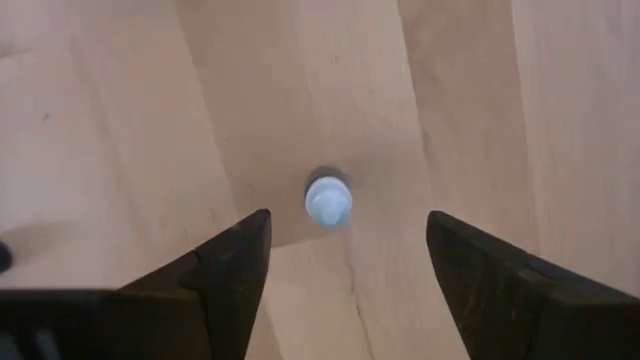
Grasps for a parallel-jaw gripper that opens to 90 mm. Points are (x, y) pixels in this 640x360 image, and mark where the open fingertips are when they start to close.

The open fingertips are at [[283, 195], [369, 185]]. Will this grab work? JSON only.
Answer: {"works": true}

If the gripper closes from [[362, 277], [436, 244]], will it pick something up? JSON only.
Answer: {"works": false, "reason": "misses"}

